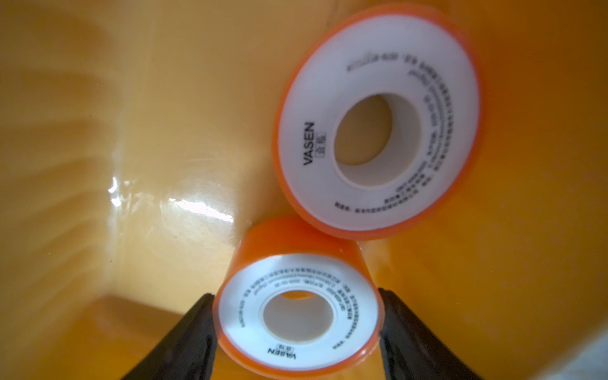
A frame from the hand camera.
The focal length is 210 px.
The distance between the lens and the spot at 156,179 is 0.101 metres.
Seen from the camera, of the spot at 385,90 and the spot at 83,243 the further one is the spot at 83,243.
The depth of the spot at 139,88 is 0.086 metres.
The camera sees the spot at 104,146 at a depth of 0.091 metres.
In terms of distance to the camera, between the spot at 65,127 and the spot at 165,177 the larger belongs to the spot at 165,177.
